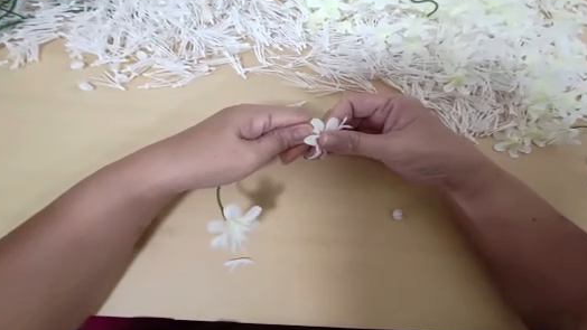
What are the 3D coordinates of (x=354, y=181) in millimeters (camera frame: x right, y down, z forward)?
(46, 15, 263)

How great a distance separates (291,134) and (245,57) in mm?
124

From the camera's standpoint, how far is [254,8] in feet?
0.924

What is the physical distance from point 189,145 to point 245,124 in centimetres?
3.4

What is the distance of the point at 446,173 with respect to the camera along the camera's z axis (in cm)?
21.6

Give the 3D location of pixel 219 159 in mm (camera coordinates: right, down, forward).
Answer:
(-40, -5, 192)

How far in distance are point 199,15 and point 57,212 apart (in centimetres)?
21.7

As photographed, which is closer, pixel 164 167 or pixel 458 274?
pixel 164 167

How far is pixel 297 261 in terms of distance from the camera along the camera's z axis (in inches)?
9.81

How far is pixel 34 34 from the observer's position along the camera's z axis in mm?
265

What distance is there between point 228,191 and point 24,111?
0.541 ft

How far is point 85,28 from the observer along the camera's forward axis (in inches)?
10.33

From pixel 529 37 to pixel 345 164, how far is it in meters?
0.252

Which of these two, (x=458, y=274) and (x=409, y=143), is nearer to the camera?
(x=409, y=143)

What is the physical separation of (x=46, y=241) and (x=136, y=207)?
0.043 metres

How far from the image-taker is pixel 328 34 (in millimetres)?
276

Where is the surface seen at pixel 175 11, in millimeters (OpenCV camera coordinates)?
(-93, -162, 268)

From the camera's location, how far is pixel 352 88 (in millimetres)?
281

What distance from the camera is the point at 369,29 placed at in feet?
0.903

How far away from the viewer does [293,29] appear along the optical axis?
28.5 centimetres
